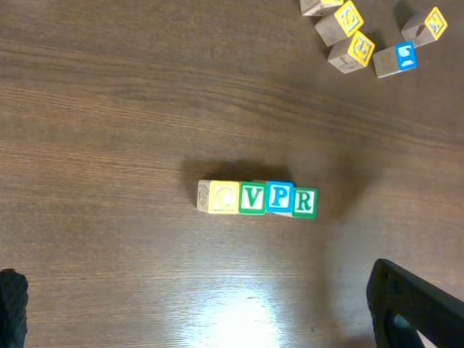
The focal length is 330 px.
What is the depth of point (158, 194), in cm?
31.2
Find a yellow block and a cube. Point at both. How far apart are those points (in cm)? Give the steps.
Yellow block: pixel (362, 46), depth ~ 35.8 cm
Cube: pixel (426, 25), depth ~ 39.1 cm
Gap across the image ~ 10.4 cm
Depth gap = 39.1 - 35.8 = 3.3 cm
Straight-line distance = sqrt(gap across the image**2 + depth gap**2) = sqrt(10.4**2 + 3.3**2) = 10.9 cm
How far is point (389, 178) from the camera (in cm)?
41.3
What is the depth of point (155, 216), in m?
0.31
